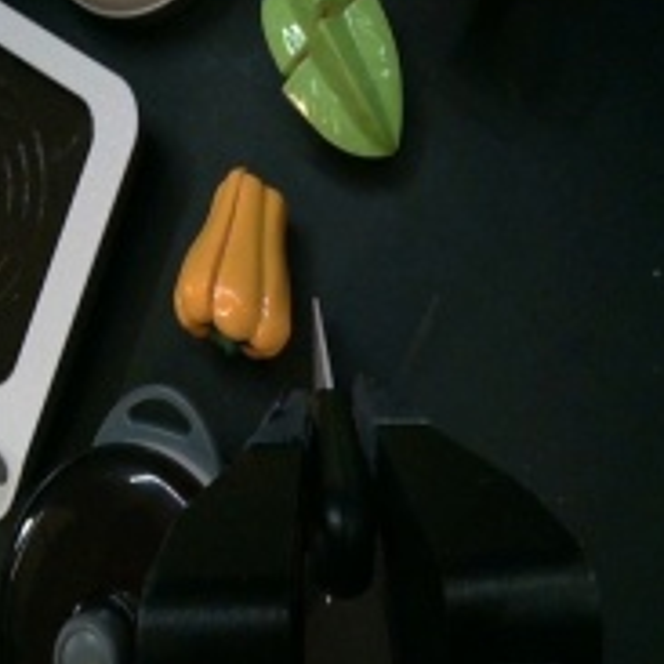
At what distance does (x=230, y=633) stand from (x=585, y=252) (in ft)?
0.702

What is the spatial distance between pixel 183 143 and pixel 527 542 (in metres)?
0.247

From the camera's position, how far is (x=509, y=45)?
0.253 metres

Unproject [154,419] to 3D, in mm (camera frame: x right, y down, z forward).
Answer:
(-72, 26, 228)

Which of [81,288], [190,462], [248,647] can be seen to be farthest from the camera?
[81,288]

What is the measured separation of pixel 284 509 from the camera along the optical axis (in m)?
0.087

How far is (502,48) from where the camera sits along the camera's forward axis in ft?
0.831

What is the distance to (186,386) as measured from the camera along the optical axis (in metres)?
0.272

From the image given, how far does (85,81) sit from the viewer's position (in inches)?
10.18

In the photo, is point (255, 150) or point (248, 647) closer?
point (248, 647)

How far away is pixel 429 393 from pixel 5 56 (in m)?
0.234

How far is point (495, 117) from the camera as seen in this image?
0.252 metres

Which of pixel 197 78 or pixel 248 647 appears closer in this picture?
pixel 248 647

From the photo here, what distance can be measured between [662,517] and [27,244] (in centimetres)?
28.8

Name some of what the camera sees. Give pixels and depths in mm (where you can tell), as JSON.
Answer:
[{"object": "glossy green pepper", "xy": [339, 48], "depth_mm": 227}, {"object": "knife", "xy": [324, 357]}, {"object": "orange pepper", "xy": [241, 263], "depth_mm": 230}]

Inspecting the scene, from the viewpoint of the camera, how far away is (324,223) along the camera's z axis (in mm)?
264

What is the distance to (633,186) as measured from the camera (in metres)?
0.238

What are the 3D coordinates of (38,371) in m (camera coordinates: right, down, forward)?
(-0.135, 0.014, 0.255)
